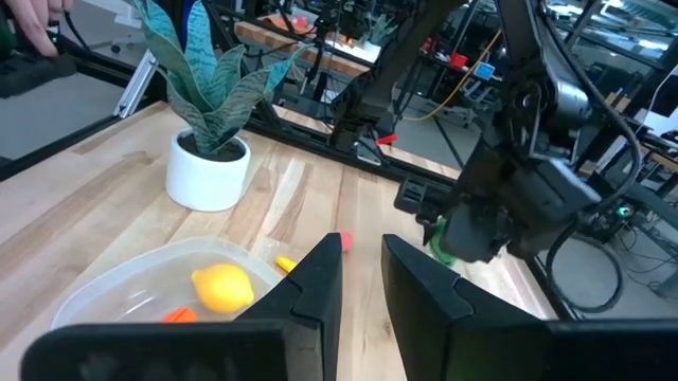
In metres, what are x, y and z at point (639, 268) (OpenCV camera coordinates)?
(2.467, 0.642, 2.791)

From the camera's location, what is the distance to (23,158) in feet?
1.333

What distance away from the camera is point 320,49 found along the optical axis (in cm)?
155.8

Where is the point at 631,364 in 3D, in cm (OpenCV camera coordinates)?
(3.2, 1.9, 3.7)

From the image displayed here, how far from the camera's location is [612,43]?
384.5 centimetres

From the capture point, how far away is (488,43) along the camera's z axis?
409.6 cm

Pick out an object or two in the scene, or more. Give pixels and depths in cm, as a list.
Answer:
- tupperware [159, 286]: 30.6 cm
- plant [207, 138]: 40.9 cm

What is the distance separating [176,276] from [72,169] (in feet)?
0.758

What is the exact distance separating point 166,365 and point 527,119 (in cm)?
36.0

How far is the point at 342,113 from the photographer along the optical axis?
0.648 m

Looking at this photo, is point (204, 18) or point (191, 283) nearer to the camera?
point (191, 283)

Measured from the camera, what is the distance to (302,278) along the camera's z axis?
0.074 metres

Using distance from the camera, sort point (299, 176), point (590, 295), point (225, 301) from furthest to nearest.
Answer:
point (590, 295) > point (299, 176) > point (225, 301)

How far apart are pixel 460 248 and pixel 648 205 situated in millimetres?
3422

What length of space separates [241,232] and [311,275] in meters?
0.373

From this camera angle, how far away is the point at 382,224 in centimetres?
55.2

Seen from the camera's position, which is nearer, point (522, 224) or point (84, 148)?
point (522, 224)

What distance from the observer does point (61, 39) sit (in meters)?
0.650
